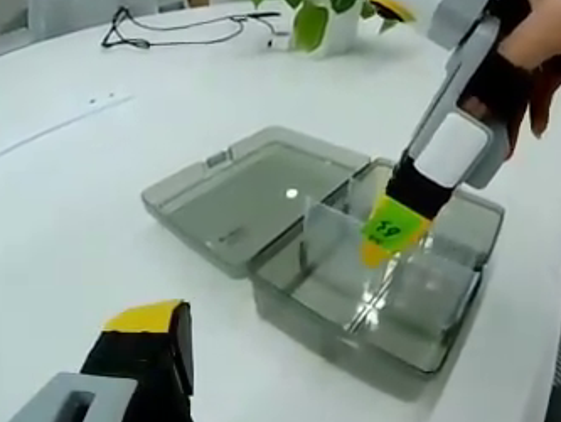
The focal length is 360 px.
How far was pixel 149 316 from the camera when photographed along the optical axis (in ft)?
0.341

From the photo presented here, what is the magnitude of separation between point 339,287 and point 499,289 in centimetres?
12.3

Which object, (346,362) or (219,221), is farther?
(219,221)

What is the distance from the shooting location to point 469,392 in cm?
17.2

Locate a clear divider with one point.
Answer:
(371,289)

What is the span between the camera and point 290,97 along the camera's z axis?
49.6cm

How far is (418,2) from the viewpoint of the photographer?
122 millimetres

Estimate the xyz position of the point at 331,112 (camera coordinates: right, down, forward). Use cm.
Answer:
(6.6, -13.2, 46.0)

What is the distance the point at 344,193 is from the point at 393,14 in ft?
0.463

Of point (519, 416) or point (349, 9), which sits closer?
point (519, 416)

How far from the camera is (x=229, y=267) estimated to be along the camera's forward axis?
0.701 ft

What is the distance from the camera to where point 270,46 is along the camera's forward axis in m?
0.702

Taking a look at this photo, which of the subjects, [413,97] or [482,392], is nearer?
[482,392]

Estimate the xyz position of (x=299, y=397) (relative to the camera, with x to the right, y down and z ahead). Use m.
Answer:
(0.003, 0.105, 0.182)

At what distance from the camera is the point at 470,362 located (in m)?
0.188

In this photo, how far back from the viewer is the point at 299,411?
0.176 meters

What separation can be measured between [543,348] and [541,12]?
0.707 feet

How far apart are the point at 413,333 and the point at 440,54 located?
0.817m
